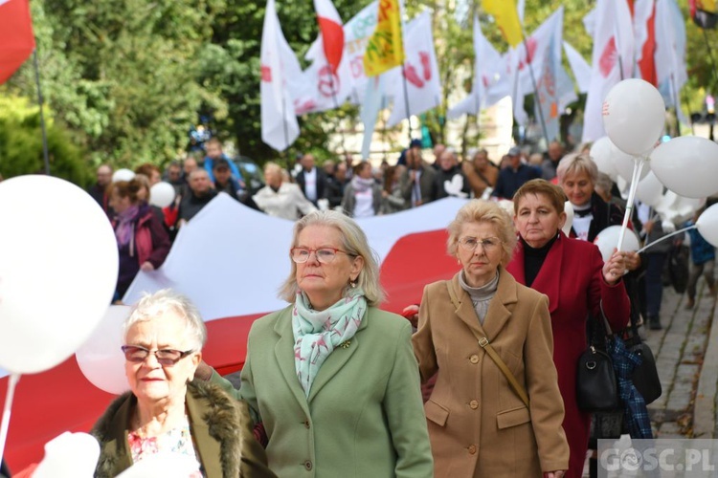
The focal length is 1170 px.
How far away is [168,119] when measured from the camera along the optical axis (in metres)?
36.0

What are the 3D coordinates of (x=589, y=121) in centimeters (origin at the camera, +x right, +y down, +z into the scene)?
(278, -142, 1413)

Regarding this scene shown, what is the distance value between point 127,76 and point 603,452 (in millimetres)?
30691

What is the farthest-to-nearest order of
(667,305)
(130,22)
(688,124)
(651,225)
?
(130,22)
(688,124)
(667,305)
(651,225)

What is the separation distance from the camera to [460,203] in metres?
12.0

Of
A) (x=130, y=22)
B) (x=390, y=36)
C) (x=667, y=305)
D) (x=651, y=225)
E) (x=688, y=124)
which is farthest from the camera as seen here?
(x=130, y=22)

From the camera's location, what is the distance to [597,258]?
5.24m

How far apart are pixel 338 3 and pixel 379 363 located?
3569cm

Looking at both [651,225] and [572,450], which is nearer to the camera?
[572,450]

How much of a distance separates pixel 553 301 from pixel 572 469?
733 millimetres

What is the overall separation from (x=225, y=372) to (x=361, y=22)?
45.4 ft

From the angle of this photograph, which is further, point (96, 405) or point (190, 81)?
point (190, 81)

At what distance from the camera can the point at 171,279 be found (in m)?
9.32

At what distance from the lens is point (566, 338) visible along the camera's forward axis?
5129mm

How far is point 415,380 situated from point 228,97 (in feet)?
119

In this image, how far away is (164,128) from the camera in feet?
117

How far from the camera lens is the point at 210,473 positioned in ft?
10.2

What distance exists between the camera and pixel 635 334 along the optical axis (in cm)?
534

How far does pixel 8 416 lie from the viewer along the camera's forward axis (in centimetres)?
261

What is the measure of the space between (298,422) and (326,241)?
581 mm

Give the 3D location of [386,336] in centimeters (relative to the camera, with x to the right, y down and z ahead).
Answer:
(9, 31, 371)

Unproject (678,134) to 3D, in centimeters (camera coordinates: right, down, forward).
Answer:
(614, -202, 2248)

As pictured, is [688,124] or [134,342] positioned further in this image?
[688,124]
